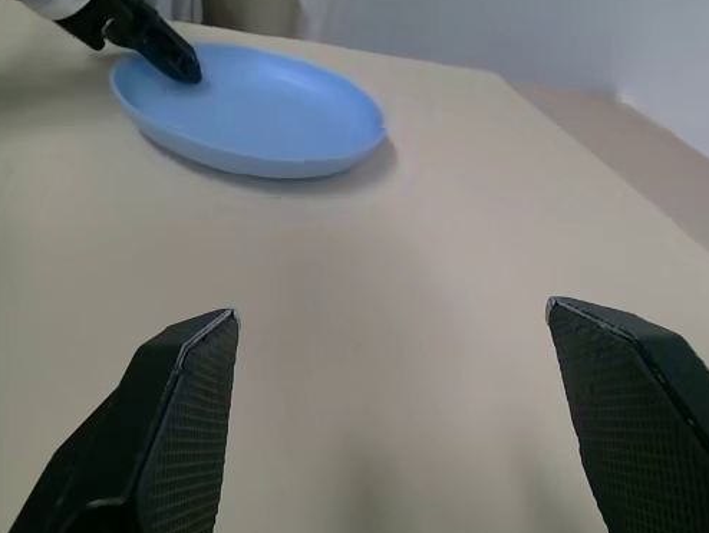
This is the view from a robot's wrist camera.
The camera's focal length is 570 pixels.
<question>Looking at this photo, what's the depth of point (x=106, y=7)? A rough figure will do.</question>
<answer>37 cm.</answer>
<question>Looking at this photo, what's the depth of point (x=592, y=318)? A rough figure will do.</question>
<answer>9 cm.</answer>
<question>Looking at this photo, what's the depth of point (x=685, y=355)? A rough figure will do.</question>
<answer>7 cm.</answer>
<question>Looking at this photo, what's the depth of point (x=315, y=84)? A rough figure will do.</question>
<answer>45 cm.</answer>
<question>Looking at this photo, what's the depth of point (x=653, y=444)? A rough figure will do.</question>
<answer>7 cm.</answer>
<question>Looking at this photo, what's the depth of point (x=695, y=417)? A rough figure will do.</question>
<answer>6 cm.</answer>
